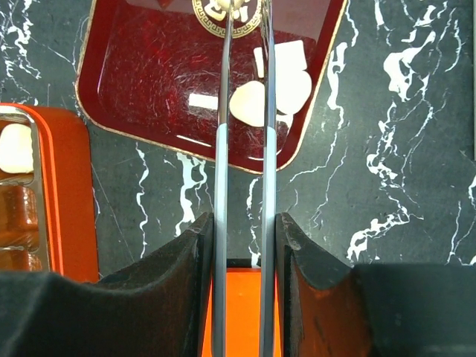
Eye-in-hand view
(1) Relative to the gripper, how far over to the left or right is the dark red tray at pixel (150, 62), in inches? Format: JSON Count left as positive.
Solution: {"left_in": 2.9}
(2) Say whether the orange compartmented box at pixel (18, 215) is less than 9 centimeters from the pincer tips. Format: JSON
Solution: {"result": false}
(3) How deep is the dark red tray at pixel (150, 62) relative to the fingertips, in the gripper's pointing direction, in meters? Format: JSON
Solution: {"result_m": 0.145}
